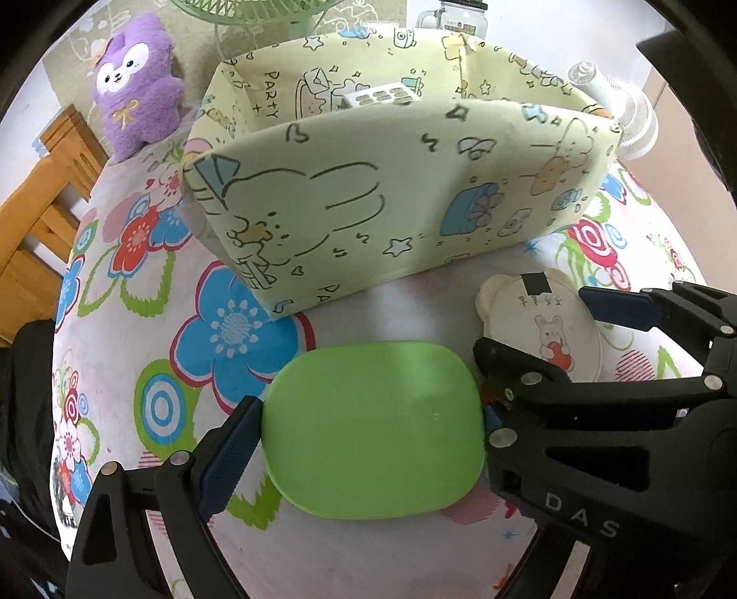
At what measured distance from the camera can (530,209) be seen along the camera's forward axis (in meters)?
0.116

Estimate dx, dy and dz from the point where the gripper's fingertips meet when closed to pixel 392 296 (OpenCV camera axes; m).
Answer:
(0.011, -0.048, 0.014)

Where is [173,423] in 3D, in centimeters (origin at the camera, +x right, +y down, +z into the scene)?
(-10.7, 5.5, 11.9)

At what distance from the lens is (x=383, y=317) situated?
0.141 m

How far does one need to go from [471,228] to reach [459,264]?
35 mm

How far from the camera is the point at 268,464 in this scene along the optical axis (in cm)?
9.6

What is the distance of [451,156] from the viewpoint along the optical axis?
7.5 centimetres

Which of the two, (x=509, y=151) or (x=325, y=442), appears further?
(x=325, y=442)

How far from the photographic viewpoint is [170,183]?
0.194 metres

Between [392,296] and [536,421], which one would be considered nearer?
[536,421]

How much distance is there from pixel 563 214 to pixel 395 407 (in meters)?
0.145

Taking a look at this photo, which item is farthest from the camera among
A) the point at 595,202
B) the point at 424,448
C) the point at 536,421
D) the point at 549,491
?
the point at 595,202

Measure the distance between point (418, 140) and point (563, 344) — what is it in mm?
117

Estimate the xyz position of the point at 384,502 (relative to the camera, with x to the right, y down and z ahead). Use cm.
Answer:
(0.5, 6.7, 9.0)

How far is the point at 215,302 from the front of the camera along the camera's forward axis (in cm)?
14.5

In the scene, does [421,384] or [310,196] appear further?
[421,384]

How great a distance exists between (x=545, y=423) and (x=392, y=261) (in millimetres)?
89

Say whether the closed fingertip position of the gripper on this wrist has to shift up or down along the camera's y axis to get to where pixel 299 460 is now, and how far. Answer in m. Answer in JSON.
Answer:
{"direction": "down", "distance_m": 0.018}

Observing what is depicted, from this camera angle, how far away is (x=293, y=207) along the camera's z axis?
0.248ft

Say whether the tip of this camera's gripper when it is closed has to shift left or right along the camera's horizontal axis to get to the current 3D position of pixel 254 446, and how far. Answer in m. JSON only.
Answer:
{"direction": "left", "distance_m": 0.045}

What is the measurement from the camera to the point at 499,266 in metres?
0.151

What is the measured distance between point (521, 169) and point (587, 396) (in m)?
0.084

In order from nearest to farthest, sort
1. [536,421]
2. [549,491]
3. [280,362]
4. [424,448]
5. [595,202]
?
[549,491], [536,421], [424,448], [280,362], [595,202]

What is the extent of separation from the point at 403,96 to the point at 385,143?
123mm

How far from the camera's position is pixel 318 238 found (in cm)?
9.2

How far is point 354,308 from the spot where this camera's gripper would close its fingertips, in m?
0.044

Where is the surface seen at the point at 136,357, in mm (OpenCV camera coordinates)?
(-148, 23, 132)
